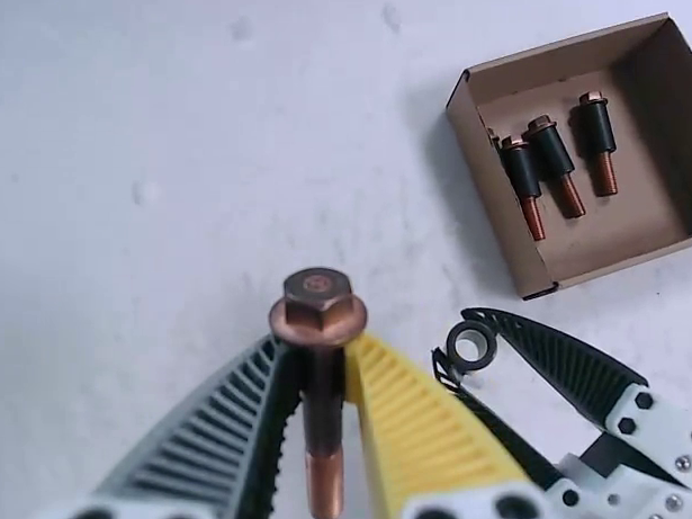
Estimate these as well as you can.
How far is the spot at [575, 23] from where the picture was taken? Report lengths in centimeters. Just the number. 39.9
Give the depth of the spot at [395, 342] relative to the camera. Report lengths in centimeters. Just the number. 33.3
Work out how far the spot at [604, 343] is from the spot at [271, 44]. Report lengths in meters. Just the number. 0.321
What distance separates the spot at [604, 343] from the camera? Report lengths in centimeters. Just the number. 33.7
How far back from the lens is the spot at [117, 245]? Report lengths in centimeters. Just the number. 34.6
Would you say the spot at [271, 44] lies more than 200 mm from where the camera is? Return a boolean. true
